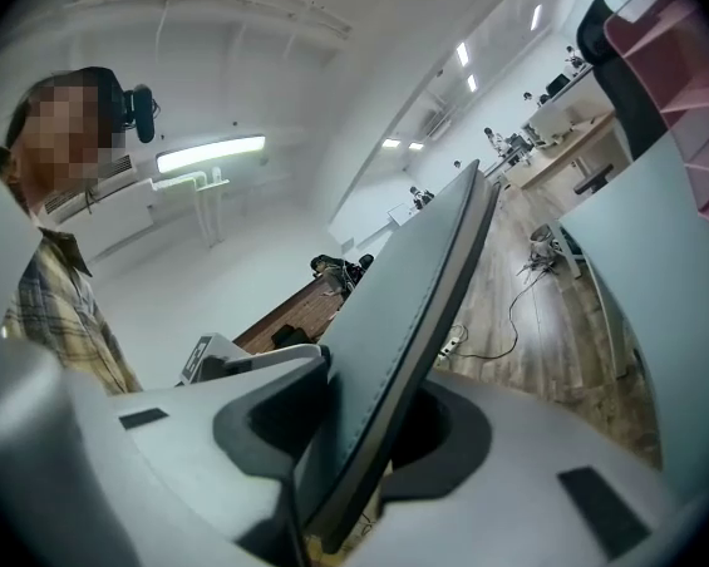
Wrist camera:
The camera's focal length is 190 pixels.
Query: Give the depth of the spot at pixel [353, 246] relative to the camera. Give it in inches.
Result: Depth: 140.2 in.
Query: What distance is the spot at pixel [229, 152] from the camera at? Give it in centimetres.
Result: 151.4 cm from the camera.
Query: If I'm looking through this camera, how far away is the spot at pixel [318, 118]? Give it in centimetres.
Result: The camera is 228.7 cm from the spot at pixel [318, 118].
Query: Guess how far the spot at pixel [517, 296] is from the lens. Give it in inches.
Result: 48.7 in, roughly.
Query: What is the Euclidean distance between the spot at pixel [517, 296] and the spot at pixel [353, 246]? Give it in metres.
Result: I'd say 2.797 m.
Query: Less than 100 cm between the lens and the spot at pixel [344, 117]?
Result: no
